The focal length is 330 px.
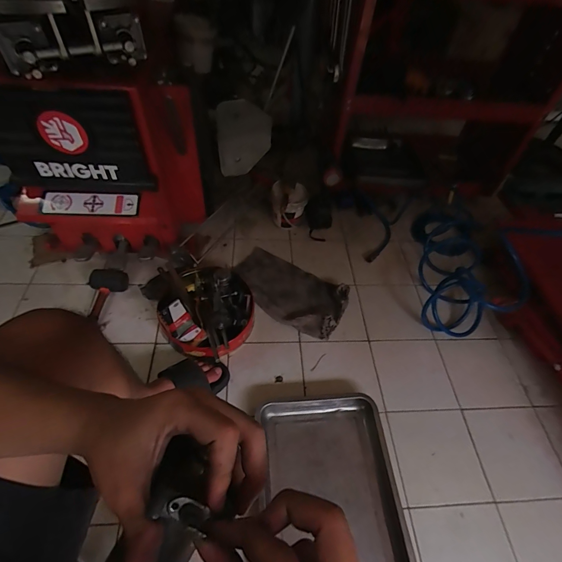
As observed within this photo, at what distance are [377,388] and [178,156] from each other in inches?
32.52

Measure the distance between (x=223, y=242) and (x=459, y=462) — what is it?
88.6cm

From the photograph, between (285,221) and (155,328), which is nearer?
(155,328)

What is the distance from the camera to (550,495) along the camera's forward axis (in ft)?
2.44

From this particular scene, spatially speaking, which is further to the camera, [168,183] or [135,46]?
[168,183]

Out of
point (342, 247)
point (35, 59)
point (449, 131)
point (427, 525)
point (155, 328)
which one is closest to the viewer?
point (35, 59)

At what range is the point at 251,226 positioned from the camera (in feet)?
3.88

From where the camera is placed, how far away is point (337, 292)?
98.8 centimetres

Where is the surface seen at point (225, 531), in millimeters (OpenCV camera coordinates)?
(-32, 145, 193)

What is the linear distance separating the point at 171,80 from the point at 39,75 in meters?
0.28

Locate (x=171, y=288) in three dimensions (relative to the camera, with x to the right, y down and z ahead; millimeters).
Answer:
(-307, 22, 930)

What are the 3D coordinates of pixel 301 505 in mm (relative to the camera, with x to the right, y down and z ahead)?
(12, 132, 195)

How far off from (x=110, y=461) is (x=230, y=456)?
0.08 metres

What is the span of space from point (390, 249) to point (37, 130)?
3.393ft

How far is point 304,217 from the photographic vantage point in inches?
45.70

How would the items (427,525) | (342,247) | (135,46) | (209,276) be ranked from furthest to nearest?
1. (342,247)
2. (209,276)
3. (427,525)
4. (135,46)

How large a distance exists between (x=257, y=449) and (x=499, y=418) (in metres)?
0.87

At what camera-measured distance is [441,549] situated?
670 mm

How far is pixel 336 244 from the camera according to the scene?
1.13 meters

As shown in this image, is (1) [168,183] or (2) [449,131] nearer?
(1) [168,183]

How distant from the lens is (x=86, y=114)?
699 millimetres

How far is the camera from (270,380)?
855 millimetres

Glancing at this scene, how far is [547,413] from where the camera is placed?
860mm
